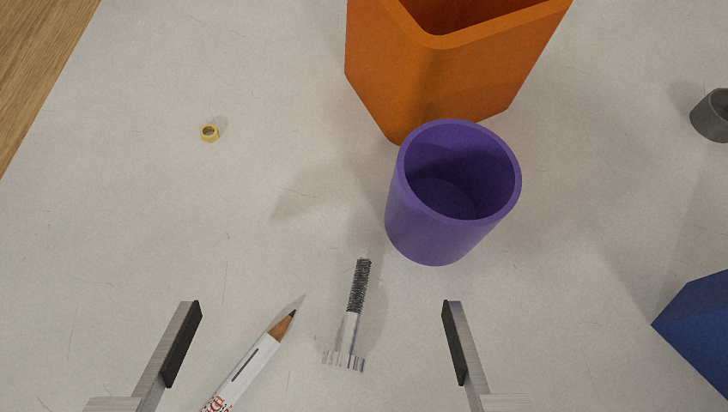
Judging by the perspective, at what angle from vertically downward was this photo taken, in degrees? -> 27
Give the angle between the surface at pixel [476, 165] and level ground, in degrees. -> 89
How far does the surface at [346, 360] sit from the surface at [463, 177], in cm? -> 11.2
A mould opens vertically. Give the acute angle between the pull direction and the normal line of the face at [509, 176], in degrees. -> 90
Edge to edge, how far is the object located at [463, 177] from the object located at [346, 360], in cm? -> 1.7
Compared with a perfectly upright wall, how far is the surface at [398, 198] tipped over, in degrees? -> 1
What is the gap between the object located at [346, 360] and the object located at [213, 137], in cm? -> 11.2
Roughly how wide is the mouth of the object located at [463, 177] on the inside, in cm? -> 4.9
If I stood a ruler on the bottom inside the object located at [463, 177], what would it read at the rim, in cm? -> 4.7
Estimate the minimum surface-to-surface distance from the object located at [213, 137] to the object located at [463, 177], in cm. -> 10.7
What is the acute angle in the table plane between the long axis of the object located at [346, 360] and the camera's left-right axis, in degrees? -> 79
